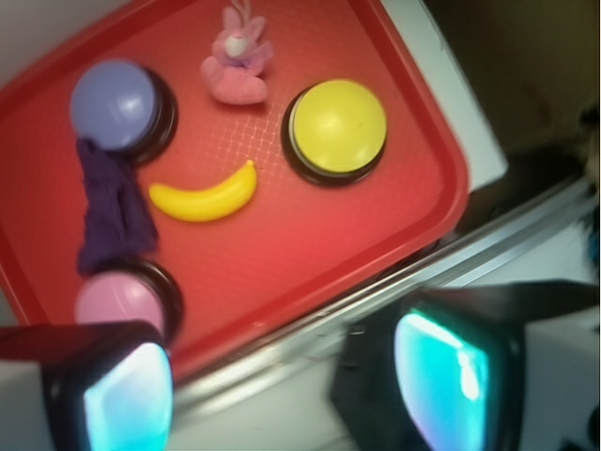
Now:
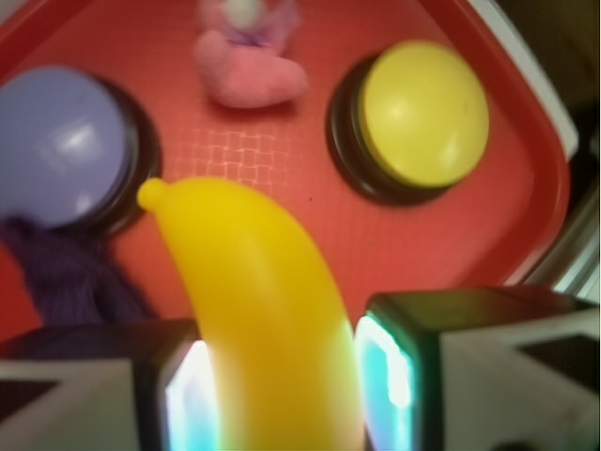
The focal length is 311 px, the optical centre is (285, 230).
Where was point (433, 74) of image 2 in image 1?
[344, 100]
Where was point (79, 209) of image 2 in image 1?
[122, 143]
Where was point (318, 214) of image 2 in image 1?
[266, 180]
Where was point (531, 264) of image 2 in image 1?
[413, 248]
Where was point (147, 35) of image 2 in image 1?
[185, 49]
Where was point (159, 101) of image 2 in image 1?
[183, 91]
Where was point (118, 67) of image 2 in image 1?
[164, 66]
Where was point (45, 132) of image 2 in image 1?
[113, 97]
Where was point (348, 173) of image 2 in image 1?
[288, 156]
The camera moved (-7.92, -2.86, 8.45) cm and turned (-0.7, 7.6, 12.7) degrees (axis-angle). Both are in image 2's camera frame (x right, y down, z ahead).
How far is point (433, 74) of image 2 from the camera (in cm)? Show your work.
Match in image 1: (344, 100)
Lens distortion: small
Without the rotation = (344, 100) rotated by (0.7, -7.6, -12.7) degrees = (272, 92)
Disparity in x = 272 - 433 = -161 px
Pixels from centre = 272 - 285 = -13 px
Depth = (focal length × move right - pixels from centre × move ahead) / disparity = (311 × (-7.92) - (-13) × 8.45) / (-161) = (-2463.12 - (-109.85)) / (-161) = -2353.27 / (-161) = 14.6 cm
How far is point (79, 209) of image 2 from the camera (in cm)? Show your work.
Match in image 1: (122, 143)
Lens distortion: too large to triangulate
Estimated depth ≈ 12.8 cm
